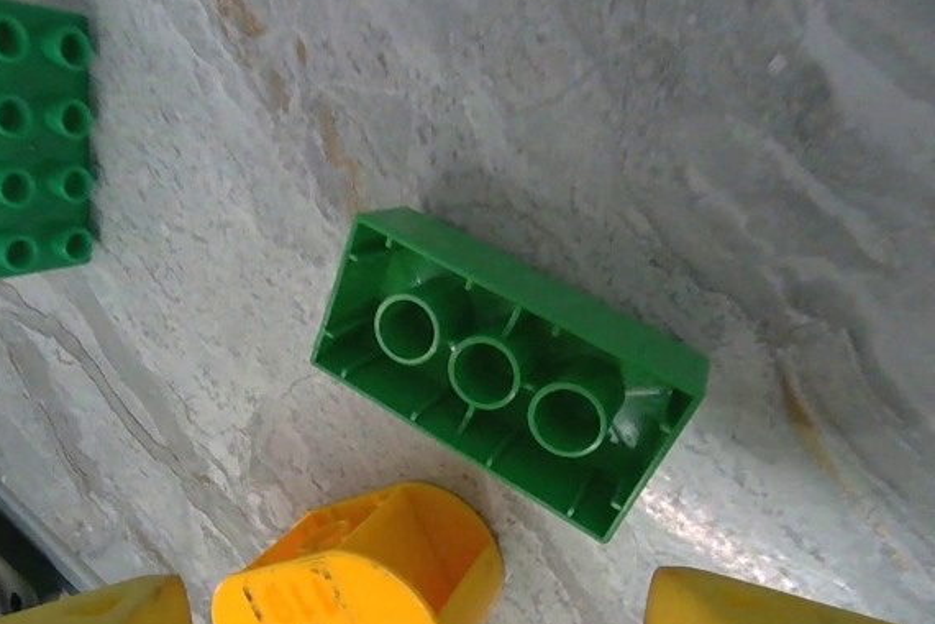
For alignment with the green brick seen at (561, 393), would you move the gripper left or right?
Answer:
right
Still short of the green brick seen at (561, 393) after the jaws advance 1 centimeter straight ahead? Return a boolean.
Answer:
True
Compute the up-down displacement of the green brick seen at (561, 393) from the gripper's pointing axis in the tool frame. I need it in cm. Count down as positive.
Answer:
-1.9
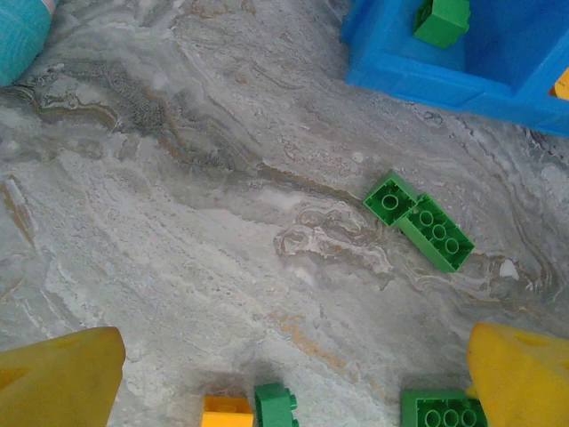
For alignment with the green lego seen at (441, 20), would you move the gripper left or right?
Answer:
right
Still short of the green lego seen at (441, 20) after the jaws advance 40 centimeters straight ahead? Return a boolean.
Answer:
False
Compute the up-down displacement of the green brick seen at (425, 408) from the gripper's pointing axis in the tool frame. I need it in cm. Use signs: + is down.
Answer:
+17.6
